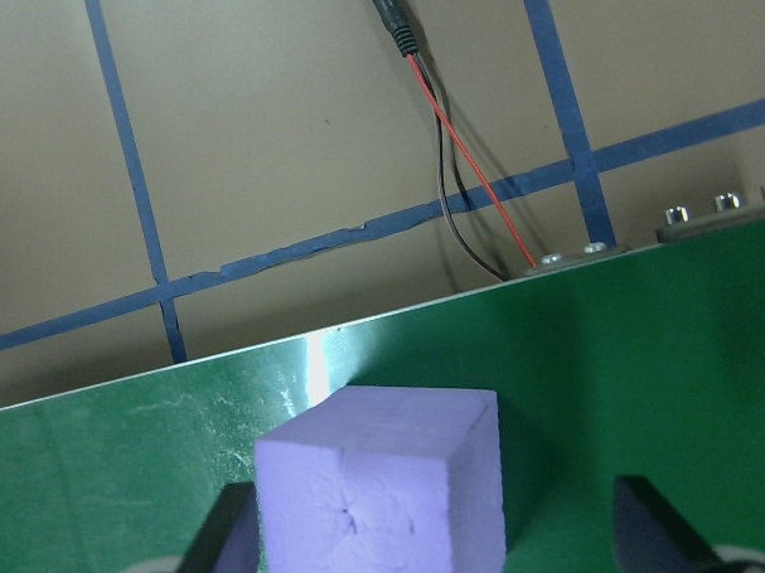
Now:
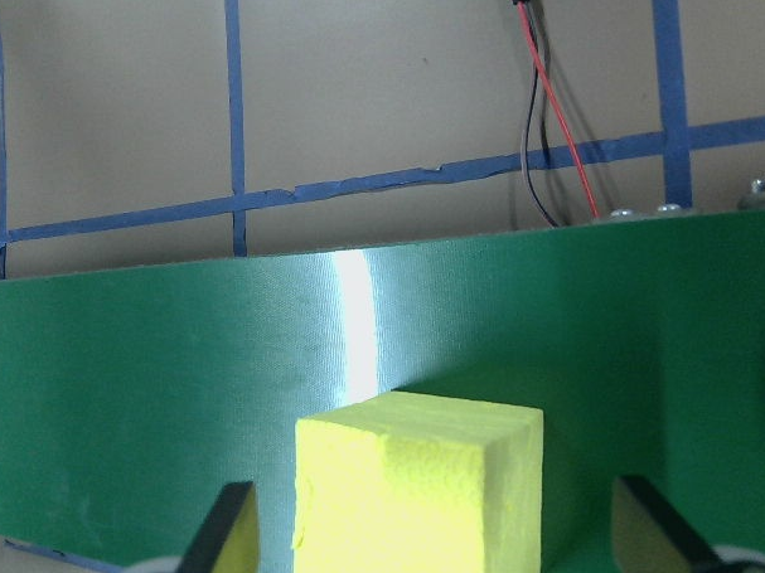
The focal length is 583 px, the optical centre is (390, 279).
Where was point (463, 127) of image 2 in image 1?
[378, 182]
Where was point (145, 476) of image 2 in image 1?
out of view
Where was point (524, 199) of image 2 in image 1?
[453, 244]
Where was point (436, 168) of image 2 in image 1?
[360, 226]
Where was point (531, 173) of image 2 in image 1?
[454, 217]
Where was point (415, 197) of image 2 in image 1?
[345, 258]
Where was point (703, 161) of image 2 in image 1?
[613, 181]
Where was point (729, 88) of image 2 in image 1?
[621, 110]
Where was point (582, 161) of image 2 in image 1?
[500, 199]
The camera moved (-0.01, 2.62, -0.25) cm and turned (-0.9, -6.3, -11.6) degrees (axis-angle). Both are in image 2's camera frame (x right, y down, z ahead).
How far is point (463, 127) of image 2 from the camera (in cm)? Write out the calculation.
In image 1: (378, 182)
Lens distortion: small
Corrected for the turn = (378, 182) rotated by (0.9, 6.3, 11.6) degrees = (463, 178)
Disparity in y = 178 - 127 = 51 px
Pixels from centre = 178 - 279 = -101 px
Depth = (focal length * move down - pixels from centre * move ahead) / disparity = (583 * 2.62 - (-101) * (-0.25)) / 51 = (1527.46 - 25.25) / 51 = 1502.21 / 51 = 29.5 cm
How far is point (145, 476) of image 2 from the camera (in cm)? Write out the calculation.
In image 1: out of view, so can't triangulate
Depth ~ 28.5 cm
